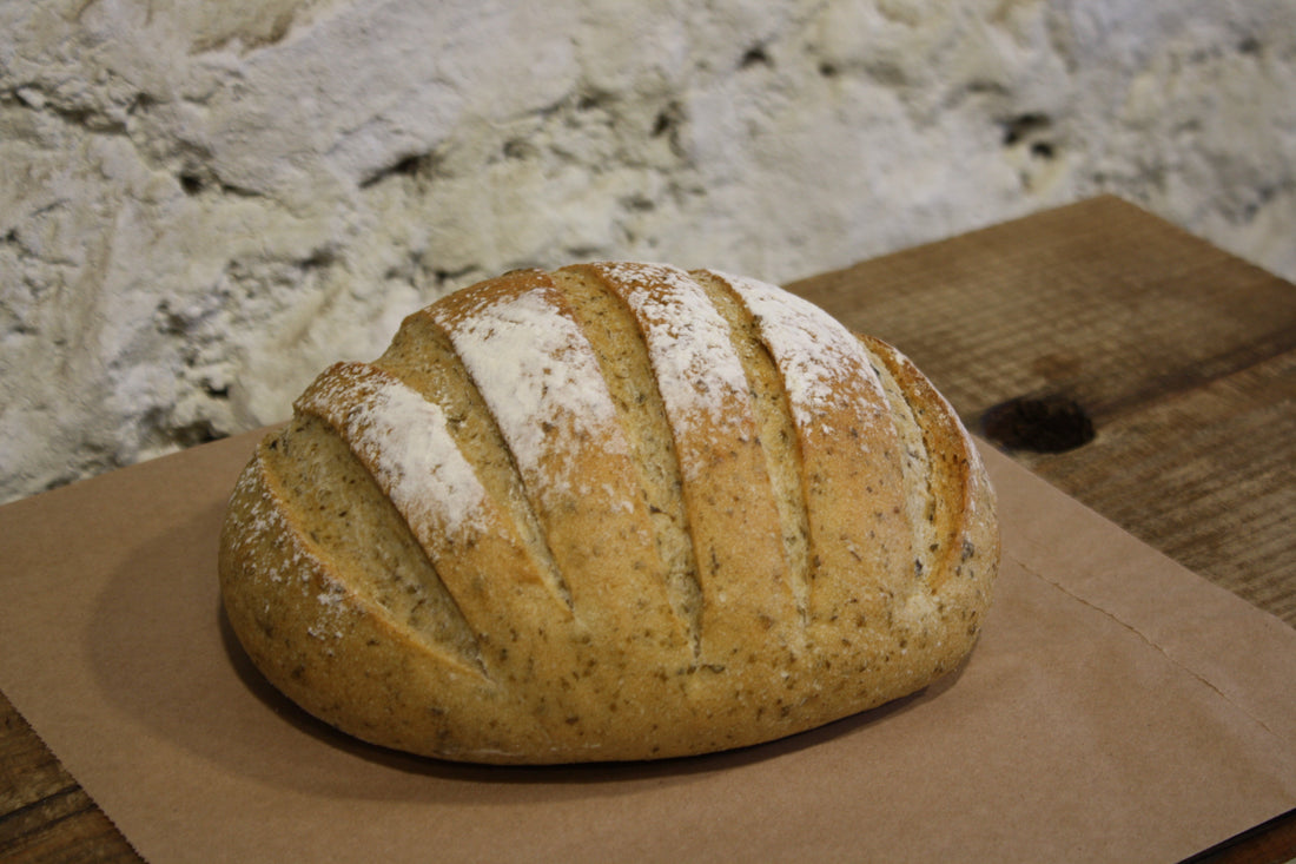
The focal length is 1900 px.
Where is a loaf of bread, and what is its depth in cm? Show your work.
Pixel: (609, 523)
Opposite edges: (220, 555), (992, 498)
Apparent size = √((992 - 220)² + (555 - 498)²) = 774 px
Actual size ≈ 24.0 cm
Depth = focal length × actual size / apparent size = 1900 × 24.0 / 774 = 58.9 cm
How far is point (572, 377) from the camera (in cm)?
59.6
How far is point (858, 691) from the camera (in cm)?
59.5
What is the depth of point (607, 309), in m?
0.634
